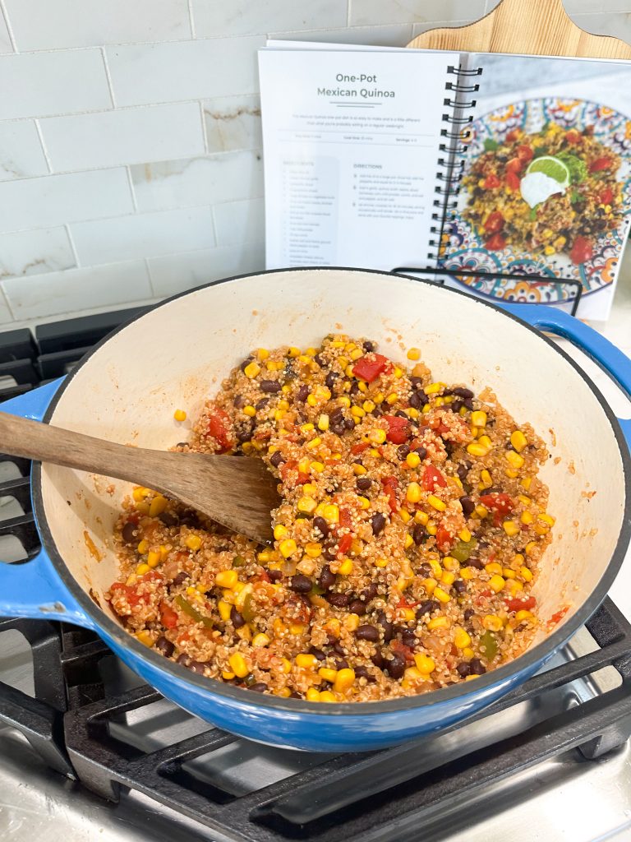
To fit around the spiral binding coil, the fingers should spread 2.3 cm.
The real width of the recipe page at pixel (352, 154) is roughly 19.4 cm.
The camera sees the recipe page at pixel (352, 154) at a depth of 78.8 cm.
